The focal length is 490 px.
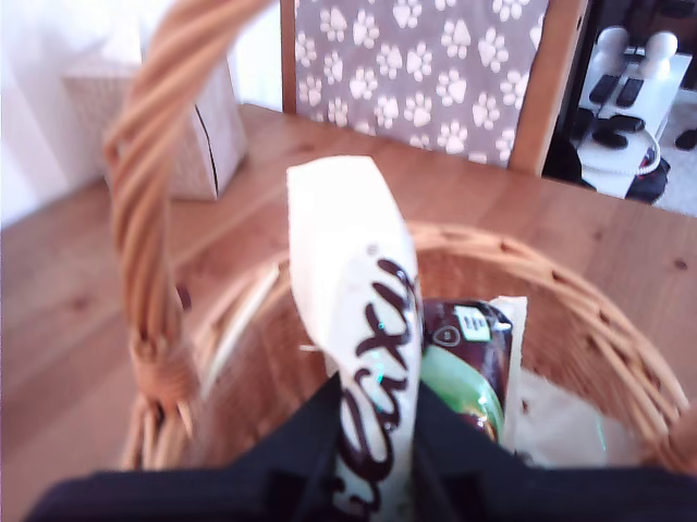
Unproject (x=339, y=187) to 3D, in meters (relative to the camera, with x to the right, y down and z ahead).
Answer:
(-0.004, -0.017, 0.103)

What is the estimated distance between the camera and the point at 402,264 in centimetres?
8.7

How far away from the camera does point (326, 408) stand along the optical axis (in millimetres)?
100

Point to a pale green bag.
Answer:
(462, 390)

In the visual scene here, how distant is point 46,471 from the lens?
0.263 m

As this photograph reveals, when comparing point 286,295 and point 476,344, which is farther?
point 286,295

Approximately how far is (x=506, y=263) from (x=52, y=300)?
1.044 feet

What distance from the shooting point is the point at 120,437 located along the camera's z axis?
0.905 feet

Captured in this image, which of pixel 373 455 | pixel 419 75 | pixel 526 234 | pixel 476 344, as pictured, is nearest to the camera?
pixel 373 455

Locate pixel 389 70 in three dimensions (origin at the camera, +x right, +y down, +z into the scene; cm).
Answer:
(3.5, -20.9, 52.4)

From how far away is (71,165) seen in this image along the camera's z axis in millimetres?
499

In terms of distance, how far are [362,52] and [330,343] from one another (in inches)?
20.18

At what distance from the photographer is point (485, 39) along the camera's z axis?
0.456 metres

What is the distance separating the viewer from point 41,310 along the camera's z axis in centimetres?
35.0

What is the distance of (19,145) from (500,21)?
0.453 meters

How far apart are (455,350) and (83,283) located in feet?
1.081

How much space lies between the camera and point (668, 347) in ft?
1.002

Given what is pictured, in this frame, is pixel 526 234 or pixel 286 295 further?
pixel 526 234
